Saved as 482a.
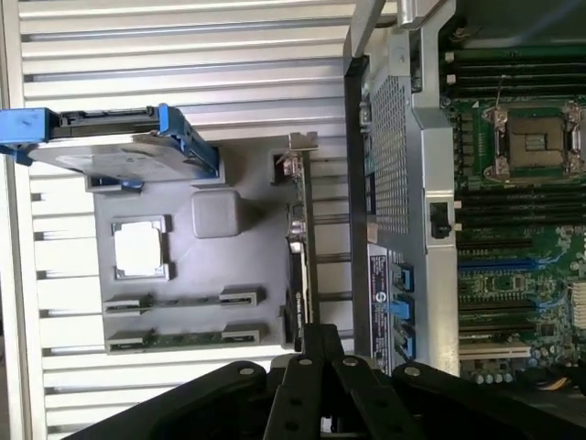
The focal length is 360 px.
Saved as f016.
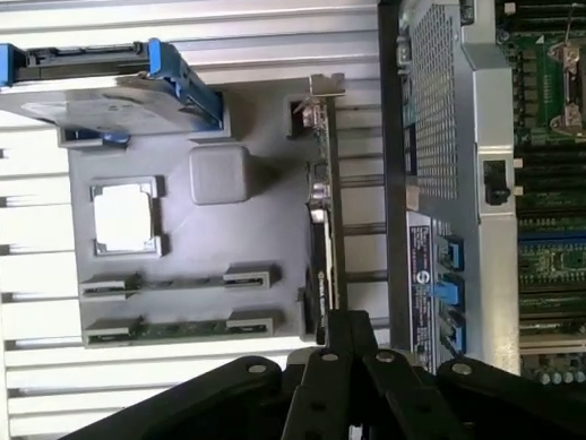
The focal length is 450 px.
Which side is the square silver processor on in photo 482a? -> left
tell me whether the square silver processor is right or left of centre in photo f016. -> left
